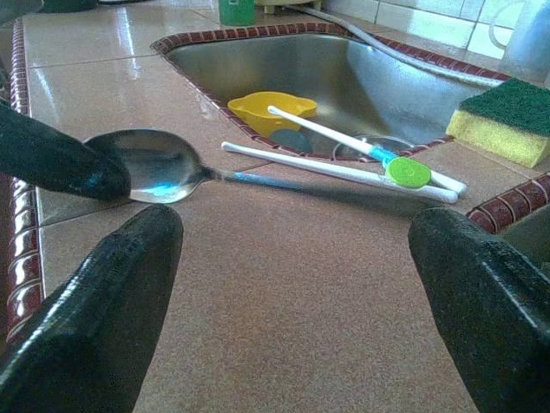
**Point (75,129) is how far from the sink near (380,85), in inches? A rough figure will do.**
Around 17 in.

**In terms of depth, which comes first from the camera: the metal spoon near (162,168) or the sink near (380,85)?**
The metal spoon is nearer the lens.

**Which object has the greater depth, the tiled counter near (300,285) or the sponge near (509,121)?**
That's the sponge.

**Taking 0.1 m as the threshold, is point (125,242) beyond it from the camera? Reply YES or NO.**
NO.

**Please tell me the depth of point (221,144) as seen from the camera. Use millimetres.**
I'd say 256 mm.

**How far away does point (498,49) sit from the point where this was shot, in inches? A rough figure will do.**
The camera is 18 in from point (498,49).

